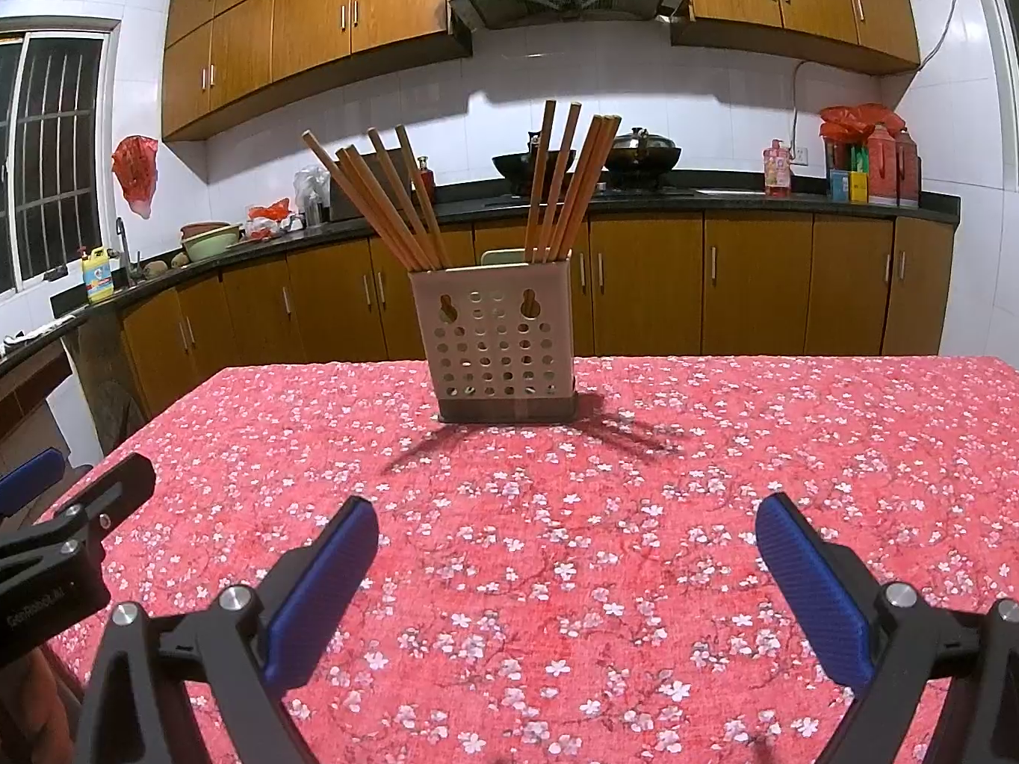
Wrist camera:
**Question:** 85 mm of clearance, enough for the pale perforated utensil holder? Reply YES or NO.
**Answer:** NO

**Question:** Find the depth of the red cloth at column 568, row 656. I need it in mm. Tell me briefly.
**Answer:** The camera is 195 mm from the red cloth at column 568, row 656.

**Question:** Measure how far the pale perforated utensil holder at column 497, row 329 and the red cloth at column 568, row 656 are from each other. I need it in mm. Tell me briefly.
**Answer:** approx 262 mm

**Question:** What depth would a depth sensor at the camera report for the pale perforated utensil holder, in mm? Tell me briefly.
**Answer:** Depth: 380 mm.

